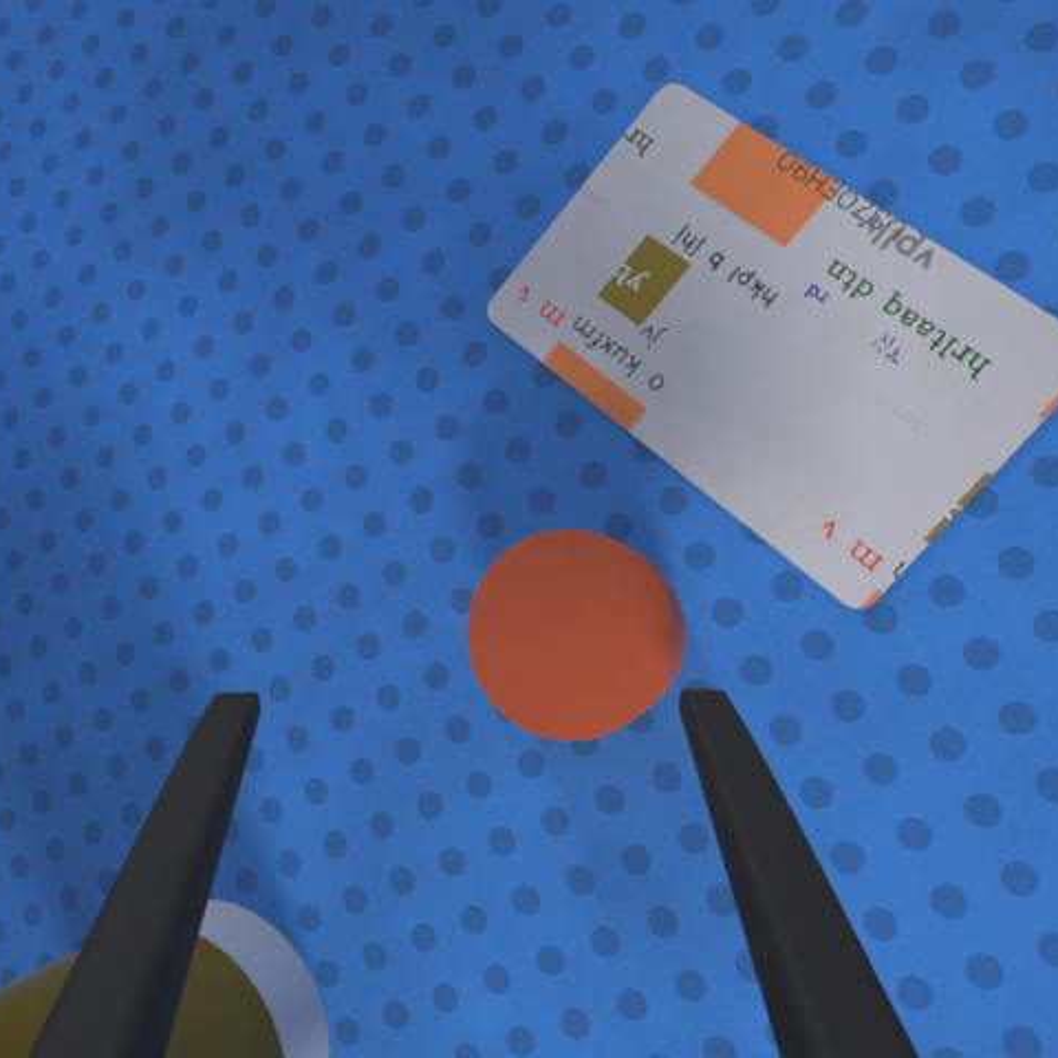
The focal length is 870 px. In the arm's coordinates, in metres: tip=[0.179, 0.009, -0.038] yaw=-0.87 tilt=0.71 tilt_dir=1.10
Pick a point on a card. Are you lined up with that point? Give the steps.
Card: at (785, 342)
Where the gripper would land if it went straight down: (502, 691)
Offset right in the picture ≈ 0.045 m
Offset up in the picture ≈ 0.058 m
Picture right, in the arm's axes = (cos(yaw), sin(yaw)) = (cos(-0.87), sin(-0.87)) = (0.645, -0.764)
Picture up, in the arm's axes = (-sin(yaw), cos(yaw)) = (0.764, 0.645)
Move = offset right × picture right + offset up × picture up = 0.045 × (0.645, -0.764) + 0.058 × (0.764, 0.645) = (0.073, 0.003) m
New position = tip + move = (0.179, 0.009) + (0.073, 0.003) = (0.252, 0.012) m
Length of the move = √(0.073² + 0.003²) = 0.073 m
Lined up (within 0.02 m)? 0.073 ≥ 0.02, so no
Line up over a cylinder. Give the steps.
Cylinder: at (574, 635)
Where the gripper would land if it went straight down: (502, 691)
Offset right in the picture ≈ 0.011 m
Offset up in the picture ≈ 0.009 m
Picture right, in the arm's axes = (cos(yaw), sin(yaw)) = (cos(-0.87), sin(-0.87)) = (0.645, -0.764)
Picture up, in the arm's axes = (-sin(yaw), cos(yaw)) = (0.764, 0.645)
Move = offset right × picture right + offset up × picture up = 0.011 × (0.645, -0.764) + 0.009 × (0.764, 0.645) = (0.014, -0.003) m
New position = tip + move = (0.179, 0.009) + (0.014, -0.003) = (0.193, 0.006) m
Length of the move = √(0.014² + (-0.003)²) = 0.014 m
Lined up before moving (within 0.02 m)? 0.014 < 0.02, so yes
